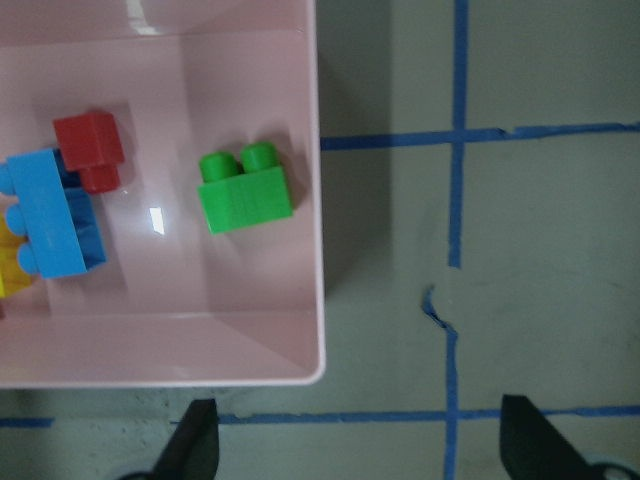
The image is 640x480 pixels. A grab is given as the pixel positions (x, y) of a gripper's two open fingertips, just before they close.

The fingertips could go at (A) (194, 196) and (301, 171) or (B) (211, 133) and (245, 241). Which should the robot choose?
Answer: B

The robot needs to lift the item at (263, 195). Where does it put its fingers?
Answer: [[233, 140], [254, 228]]

